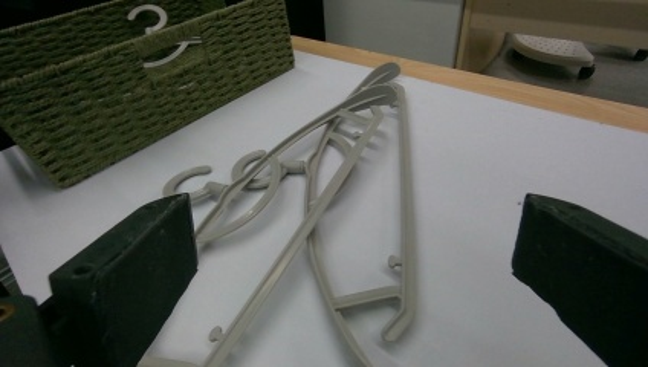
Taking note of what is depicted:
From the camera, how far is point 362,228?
0.290 metres

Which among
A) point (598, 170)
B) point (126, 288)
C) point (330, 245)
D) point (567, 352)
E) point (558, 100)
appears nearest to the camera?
point (126, 288)

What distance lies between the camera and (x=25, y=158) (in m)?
0.445

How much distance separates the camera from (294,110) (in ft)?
1.479

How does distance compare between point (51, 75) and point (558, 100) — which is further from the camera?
point (558, 100)

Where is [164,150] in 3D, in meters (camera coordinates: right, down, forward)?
(-0.200, -0.041, 0.416)

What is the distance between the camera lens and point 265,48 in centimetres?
49.7

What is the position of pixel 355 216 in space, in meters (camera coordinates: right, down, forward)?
(0.029, 0.030, 0.301)

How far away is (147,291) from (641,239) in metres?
0.102

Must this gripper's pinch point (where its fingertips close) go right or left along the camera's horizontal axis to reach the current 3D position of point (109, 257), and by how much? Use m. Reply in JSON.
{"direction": "left", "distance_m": 0.049}

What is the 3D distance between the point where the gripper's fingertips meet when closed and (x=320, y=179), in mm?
231

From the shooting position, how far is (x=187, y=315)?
24.7 cm

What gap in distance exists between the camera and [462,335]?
215 mm

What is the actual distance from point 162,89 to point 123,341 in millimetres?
412

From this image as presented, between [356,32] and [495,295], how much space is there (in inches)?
63.80

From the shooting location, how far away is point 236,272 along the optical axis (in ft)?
0.888

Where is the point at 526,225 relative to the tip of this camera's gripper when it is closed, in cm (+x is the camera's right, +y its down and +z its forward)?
(4.4, 0.4, -2.7)

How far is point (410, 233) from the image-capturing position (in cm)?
27.2

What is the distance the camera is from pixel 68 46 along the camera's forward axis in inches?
20.63

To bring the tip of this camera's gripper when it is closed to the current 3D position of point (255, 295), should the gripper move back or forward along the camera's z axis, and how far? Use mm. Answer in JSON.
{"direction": "forward", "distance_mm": 121}

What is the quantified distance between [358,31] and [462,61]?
0.513 metres

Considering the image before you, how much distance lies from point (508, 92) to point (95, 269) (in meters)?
0.511

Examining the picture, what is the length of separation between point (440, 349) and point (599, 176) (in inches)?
9.03

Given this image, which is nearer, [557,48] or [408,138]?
[408,138]

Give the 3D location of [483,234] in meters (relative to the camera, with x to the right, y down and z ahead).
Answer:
(0.131, 0.042, 0.270)

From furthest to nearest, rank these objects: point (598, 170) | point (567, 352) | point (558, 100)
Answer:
1. point (558, 100)
2. point (598, 170)
3. point (567, 352)

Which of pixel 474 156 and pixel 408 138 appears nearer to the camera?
pixel 474 156
